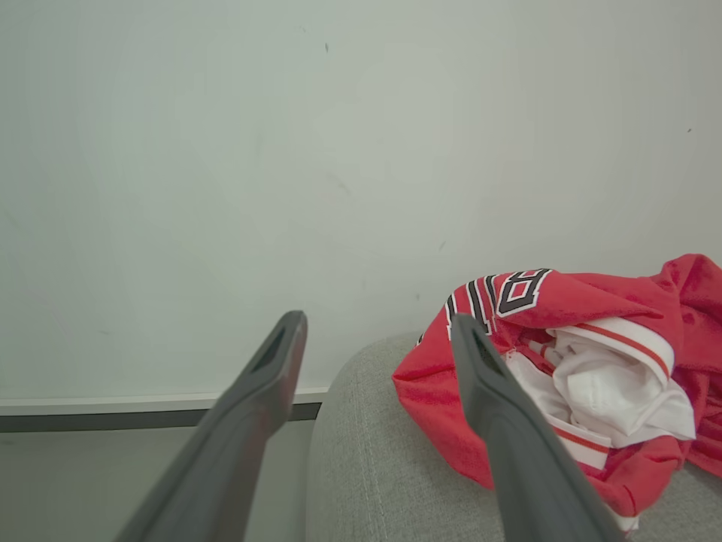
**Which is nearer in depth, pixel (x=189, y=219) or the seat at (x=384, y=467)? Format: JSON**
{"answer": "seat at (x=384, y=467)"}

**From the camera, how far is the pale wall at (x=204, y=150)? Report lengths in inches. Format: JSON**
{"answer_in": 19.0}

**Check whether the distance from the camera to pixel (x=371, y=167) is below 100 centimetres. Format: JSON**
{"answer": true}

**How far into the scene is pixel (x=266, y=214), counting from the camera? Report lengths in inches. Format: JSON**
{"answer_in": 20.5}

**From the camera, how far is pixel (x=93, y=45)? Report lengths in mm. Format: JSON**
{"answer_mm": 428}

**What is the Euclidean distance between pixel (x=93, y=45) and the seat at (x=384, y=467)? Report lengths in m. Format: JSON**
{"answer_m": 0.528}

